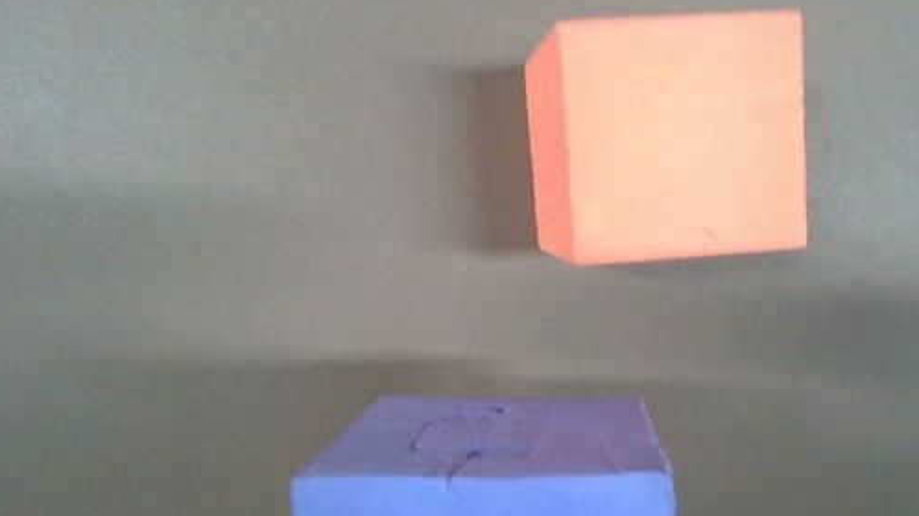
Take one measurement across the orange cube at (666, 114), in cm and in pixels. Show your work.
Physical size ~ 5.7 cm
Endpoints: (662, 17), (673, 257)
Size in the image = sqrt((673 - 662)**2 + (257 - 17)**2) = 240 px
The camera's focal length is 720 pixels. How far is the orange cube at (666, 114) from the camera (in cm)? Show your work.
Distance from the camera = focal length * physical size / size in the image = 720 * 5.7 / 240 = 17.1 cm
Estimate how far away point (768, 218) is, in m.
0.181
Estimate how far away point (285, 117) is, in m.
0.216
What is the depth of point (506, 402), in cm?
16.2
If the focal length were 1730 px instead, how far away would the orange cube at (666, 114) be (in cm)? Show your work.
Distance from the camera = focal length * physical size / size in the image = 1730 * 5.7 / 240 = 41.1 cm
